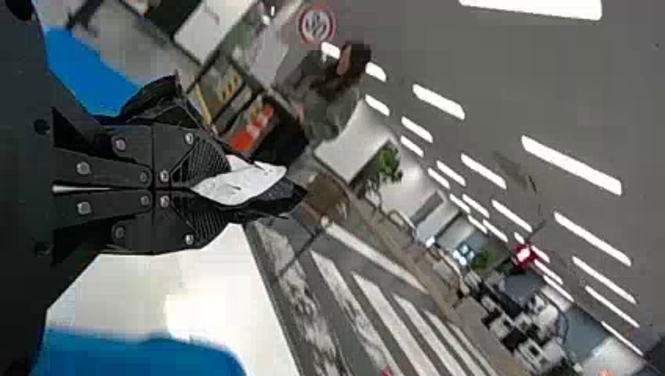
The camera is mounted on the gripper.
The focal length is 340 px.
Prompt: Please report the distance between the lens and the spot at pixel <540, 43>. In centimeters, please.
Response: Around 265.4 centimeters.

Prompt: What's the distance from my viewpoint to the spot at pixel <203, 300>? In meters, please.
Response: Around 0.429 meters.

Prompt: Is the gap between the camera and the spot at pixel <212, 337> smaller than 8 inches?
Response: Nope.

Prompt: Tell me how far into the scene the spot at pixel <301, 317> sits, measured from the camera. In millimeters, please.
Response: Around 2175 millimeters.

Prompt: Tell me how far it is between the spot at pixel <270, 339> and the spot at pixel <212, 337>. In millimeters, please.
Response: Around 102 millimeters.

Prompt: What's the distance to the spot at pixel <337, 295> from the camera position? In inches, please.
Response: Around 112.2 inches.

